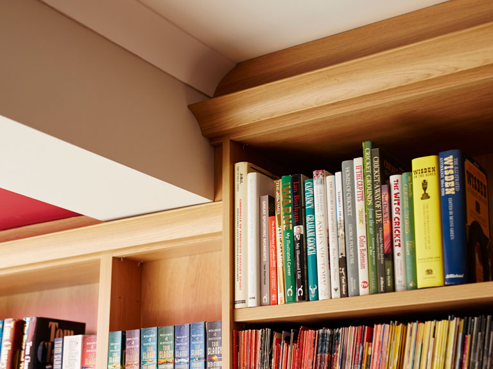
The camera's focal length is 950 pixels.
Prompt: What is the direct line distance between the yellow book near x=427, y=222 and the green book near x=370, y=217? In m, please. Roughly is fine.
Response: I'd say 0.11 m.

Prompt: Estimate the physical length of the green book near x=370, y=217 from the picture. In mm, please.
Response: Best guess, 274 mm.

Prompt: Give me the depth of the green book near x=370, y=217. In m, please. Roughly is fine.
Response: That's 1.72 m.

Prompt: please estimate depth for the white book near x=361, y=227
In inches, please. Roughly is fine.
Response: I'd estimate 68 in.

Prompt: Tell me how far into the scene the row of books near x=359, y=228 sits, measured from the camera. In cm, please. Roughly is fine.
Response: About 173 cm.

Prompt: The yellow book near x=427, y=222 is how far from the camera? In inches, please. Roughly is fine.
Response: The depth is 66 in.

